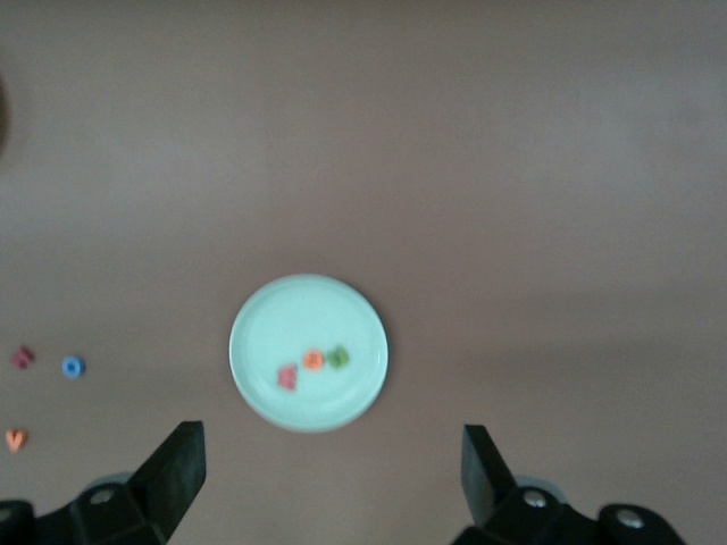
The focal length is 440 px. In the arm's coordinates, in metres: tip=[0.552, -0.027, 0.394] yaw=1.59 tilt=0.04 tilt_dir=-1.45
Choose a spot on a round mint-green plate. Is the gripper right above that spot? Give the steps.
Round mint-green plate: at (297, 315)
Where the gripper would land: (367, 283)
Offset right in the picture ≈ -0.090 m
Offset up in the picture ≈ -0.039 m
Picture right, in the arm's axes = (cos(yaw), sin(yaw)) = (cos(1.59), sin(1.59)) = (-0.019, 1.000)
Picture up, in the arm's axes = (-sin(yaw), cos(yaw)) = (-1.000, -0.019)
Move = offset right × picture right + offset up × picture up = -0.090 × (-0.019, 1.000) + (-0.039) × (-1.000, -0.019) = (0.041, -0.089) m
Goal = tip + move = (0.552, -0.027) + (0.041, -0.089) = (0.593, -0.116) m
Distance to move = √(0.041² + (-0.089)²) = 0.098 m
Lined up (within 0.02 m)? 0.098 ≥ 0.02, so no
